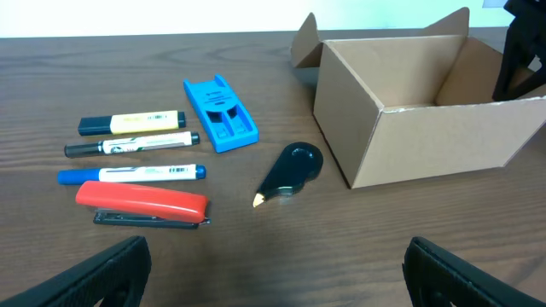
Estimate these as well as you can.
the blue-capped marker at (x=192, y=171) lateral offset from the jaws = left 3 inches
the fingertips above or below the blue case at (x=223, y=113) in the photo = below
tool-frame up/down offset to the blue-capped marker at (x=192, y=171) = down 3 inches
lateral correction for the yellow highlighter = left
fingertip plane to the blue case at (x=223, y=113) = 10 inches
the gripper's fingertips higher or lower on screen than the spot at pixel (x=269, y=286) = higher
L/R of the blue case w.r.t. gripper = left
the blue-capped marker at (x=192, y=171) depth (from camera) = 11 inches
